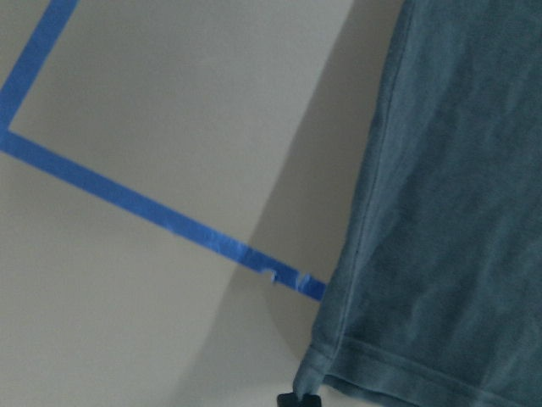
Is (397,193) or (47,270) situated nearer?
(47,270)

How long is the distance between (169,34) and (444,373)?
0.251 meters

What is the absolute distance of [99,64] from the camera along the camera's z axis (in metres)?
0.203

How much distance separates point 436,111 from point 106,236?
201 mm

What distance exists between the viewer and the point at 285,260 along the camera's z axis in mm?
233

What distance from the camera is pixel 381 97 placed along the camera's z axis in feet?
0.724

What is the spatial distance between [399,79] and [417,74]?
0.014 m

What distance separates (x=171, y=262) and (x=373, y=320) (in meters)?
0.120

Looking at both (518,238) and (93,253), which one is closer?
(93,253)

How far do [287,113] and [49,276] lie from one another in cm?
15.6

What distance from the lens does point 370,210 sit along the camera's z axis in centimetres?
21.8

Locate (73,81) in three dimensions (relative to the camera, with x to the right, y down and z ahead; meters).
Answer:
(-0.101, -0.063, 0.201)

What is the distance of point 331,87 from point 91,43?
13.3 cm

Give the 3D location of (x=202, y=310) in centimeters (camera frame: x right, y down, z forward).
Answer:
(-3.9, 5.9, 22.2)

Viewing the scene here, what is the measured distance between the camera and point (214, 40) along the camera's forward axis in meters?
0.215

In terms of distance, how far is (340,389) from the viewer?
226mm

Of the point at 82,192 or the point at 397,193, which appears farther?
the point at 397,193

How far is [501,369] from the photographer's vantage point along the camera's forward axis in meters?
0.241

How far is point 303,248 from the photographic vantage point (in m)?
0.236

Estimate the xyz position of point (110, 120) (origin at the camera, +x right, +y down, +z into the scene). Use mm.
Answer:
(-84, -45, 207)

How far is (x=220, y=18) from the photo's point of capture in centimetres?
21.5
